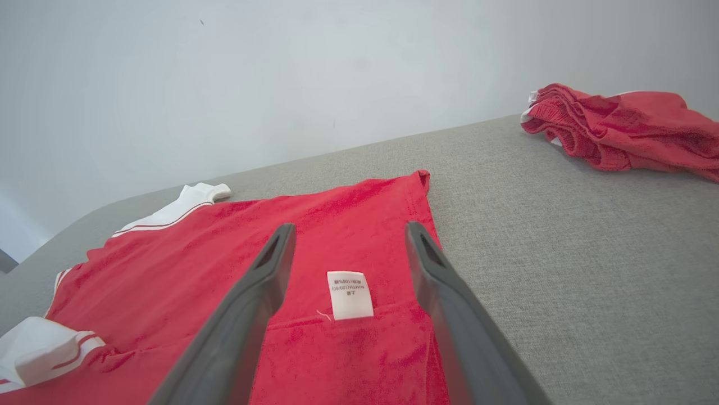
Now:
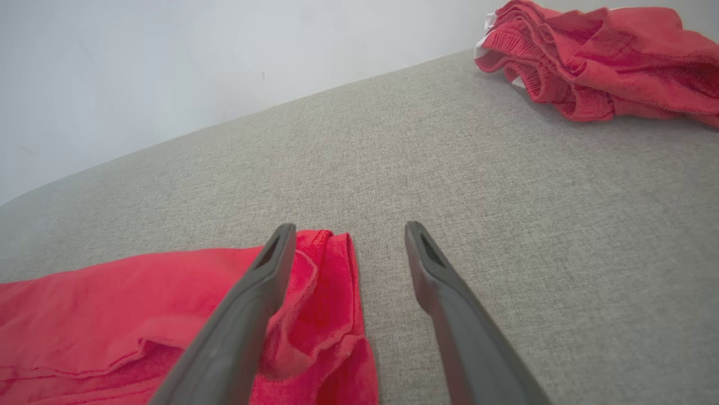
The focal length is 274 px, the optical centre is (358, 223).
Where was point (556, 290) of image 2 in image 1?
[591, 274]
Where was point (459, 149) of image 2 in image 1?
[512, 185]
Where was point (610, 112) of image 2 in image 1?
[627, 165]
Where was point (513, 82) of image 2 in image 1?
[552, 141]
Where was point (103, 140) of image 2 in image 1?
[192, 164]
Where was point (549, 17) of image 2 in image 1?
[580, 98]
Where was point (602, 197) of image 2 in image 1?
[622, 220]
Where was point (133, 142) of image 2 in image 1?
[216, 168]
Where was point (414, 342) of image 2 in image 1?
[491, 301]
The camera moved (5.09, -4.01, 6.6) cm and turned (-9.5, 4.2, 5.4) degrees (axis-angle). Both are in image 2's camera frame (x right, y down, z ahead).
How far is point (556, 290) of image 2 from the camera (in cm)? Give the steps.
In image 1: (591, 274)
Lens distortion: small
Without the rotation = (591, 274) rotated by (9.5, -4.2, -5.4) degrees = (558, 207)
Disparity in y = 207 - 290 = -83 px
Pixels from centre = 207 - 223 = -16 px
Depth = (focal length * move down - pixels from centre * move ahead) / disparity = (274 * (-4.01) - (-16) * 6.6) / (-83) = (-1098.74 - (-105.6)) / (-83) = -993.14 / (-83) = 12.0 cm
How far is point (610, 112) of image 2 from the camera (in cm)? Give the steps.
In image 1: (627, 165)
Lens distortion: too large to triangulate
Depth by eye ~ 16.5 cm
